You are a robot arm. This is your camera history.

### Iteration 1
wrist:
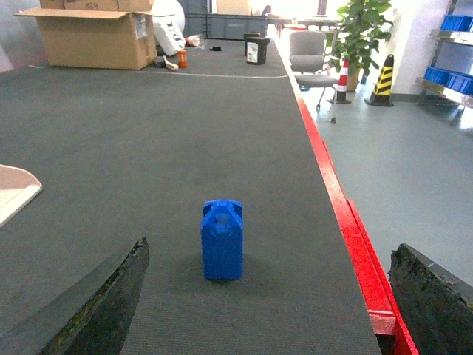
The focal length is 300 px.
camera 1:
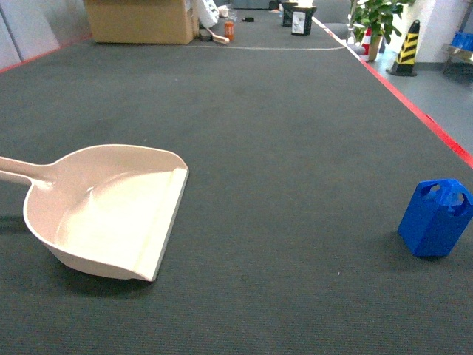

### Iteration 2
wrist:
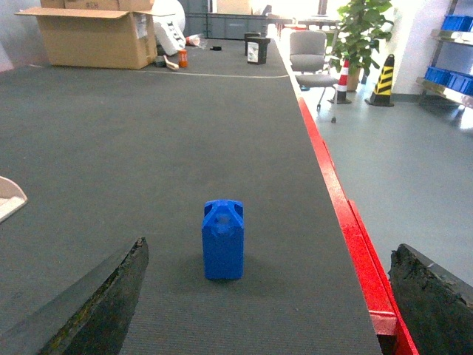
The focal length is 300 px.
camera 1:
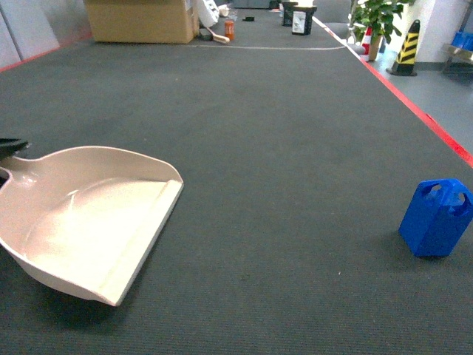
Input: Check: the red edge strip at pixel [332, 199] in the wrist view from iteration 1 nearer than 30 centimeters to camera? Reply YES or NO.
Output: NO
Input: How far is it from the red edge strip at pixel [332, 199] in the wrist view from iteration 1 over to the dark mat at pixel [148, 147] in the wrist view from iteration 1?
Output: My estimate is 42.5 centimeters.
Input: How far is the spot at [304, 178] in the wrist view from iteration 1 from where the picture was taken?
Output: Close to 57.5 centimeters.
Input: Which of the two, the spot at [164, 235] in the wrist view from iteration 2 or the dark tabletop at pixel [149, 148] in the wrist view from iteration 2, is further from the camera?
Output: It would be the dark tabletop at pixel [149, 148] in the wrist view from iteration 2.
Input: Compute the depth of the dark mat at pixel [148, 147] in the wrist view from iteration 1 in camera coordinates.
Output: About 68.3 centimeters.
